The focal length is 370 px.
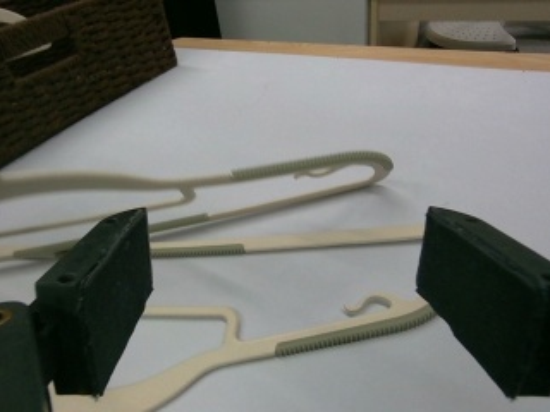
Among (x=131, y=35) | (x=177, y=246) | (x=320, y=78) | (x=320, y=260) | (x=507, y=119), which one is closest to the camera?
(x=320, y=260)

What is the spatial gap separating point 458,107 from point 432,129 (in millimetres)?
44

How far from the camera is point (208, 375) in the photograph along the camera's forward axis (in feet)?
0.624

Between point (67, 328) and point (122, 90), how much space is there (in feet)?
1.598

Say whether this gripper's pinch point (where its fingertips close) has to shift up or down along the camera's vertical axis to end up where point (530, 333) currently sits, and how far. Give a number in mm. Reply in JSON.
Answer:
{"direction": "down", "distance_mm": 17}

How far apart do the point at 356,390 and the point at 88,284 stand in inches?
5.90

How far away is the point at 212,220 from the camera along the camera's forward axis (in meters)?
0.281

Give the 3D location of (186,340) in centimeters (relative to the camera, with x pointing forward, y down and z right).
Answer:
(20.7, 7.6, -5.0)

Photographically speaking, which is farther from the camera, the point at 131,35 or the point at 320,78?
the point at 131,35

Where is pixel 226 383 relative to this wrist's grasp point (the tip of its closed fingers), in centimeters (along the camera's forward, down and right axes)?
(7.3, 8.3, -2.7)

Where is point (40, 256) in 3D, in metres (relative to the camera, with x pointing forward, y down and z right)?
(0.273, 0.039, -0.179)

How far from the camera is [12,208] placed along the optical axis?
1.090 feet

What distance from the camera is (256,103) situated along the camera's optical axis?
41.5 cm

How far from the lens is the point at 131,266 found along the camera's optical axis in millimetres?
84

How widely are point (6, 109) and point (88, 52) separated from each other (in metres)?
0.117

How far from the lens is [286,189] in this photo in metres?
0.296

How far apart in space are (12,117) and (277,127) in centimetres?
28.6

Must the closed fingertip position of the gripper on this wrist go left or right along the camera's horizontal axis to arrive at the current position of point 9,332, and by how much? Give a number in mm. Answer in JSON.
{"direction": "left", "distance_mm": 45}

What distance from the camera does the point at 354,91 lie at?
0.401 metres

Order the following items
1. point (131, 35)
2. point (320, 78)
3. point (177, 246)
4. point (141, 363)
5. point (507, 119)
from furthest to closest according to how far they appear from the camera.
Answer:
point (131, 35) > point (320, 78) > point (507, 119) > point (177, 246) > point (141, 363)

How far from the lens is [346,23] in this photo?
4.822 feet

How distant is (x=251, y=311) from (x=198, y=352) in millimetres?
37

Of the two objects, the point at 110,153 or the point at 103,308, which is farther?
the point at 110,153

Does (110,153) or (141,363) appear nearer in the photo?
(141,363)

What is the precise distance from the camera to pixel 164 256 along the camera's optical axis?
25.9 centimetres

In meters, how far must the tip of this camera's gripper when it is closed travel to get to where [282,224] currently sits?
0.154

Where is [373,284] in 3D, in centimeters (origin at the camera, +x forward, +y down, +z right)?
(21.8, 4.5, 5.6)
